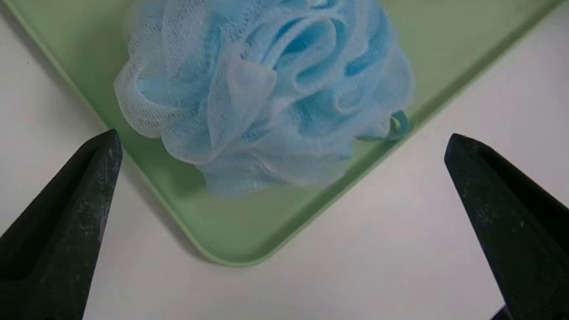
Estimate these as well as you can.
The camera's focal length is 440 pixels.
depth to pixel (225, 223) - 27.1 cm
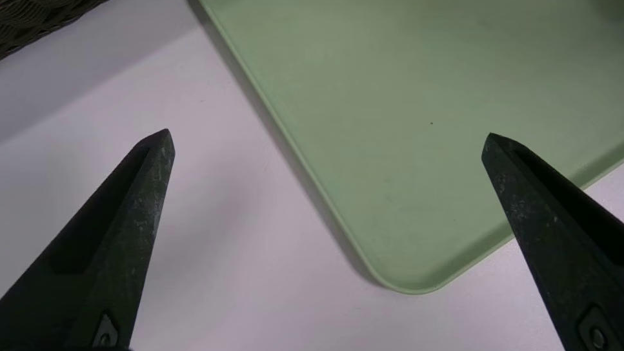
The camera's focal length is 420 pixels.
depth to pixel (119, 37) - 27.0 cm
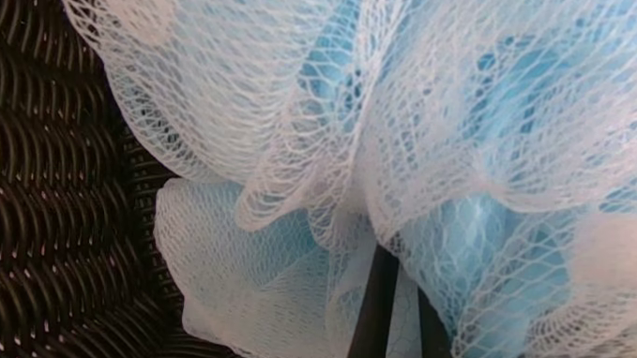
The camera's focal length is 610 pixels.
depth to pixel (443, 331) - 11.4 cm
